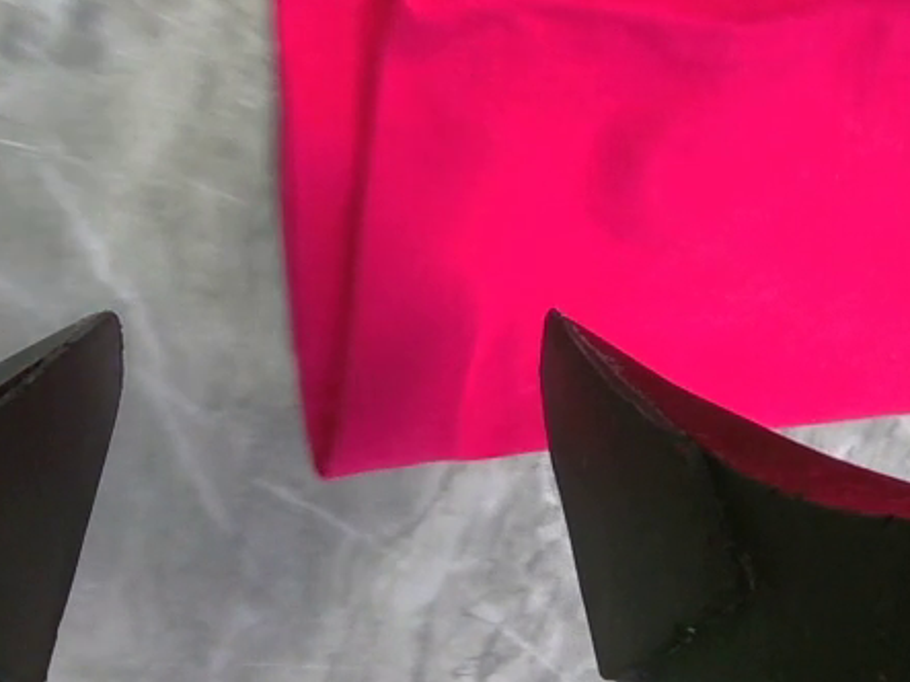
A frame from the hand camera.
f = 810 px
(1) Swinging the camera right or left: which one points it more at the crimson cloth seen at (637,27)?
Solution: right
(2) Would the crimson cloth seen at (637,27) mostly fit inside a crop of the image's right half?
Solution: yes
